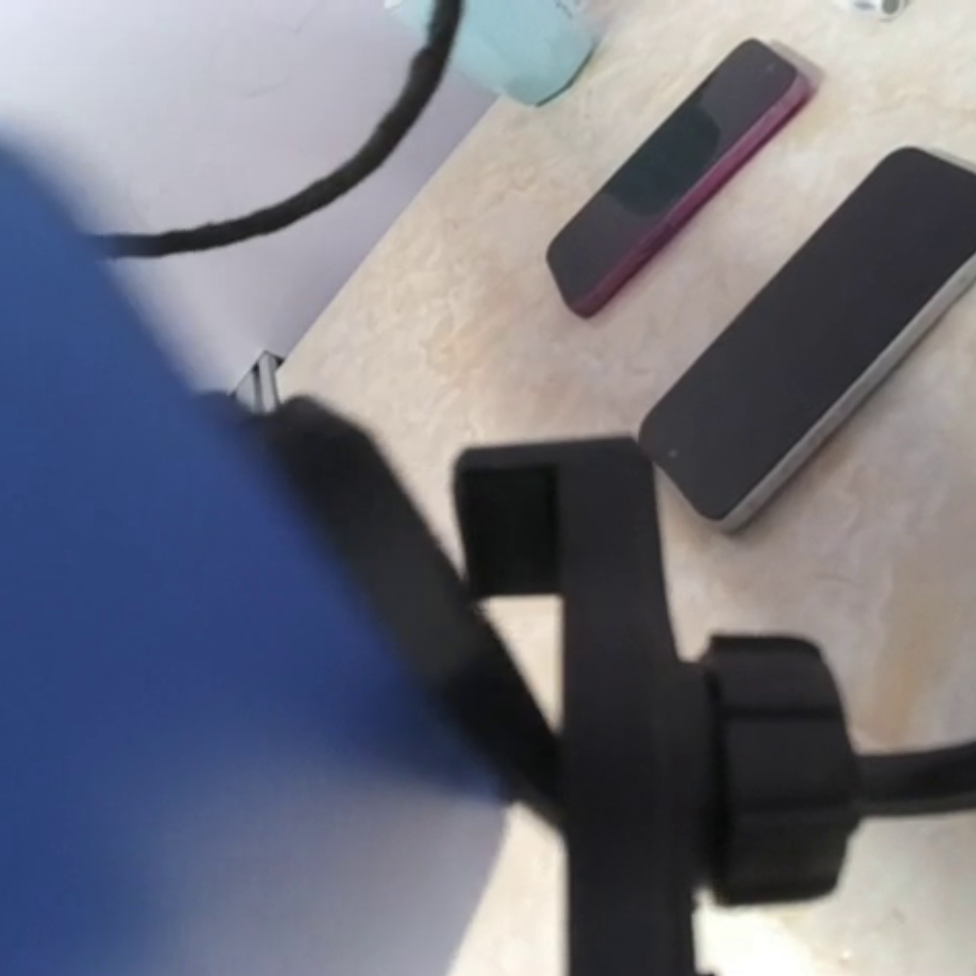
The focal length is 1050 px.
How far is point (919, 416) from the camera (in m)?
0.305
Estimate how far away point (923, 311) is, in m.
0.313
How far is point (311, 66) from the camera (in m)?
0.690
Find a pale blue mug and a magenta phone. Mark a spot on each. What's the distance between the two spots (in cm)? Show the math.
Pale blue mug: at (521, 50), depth ≈ 58.7 cm
Magenta phone: at (754, 91), depth ≈ 43.7 cm
Offset across the image ≈ 13.5 cm
Depth offset = 58.7 - 43.7 = 15.0 cm
Distance = √(offset across the image² + depth offset²) = √(13.5² + 15.0²) = 20.2 cm
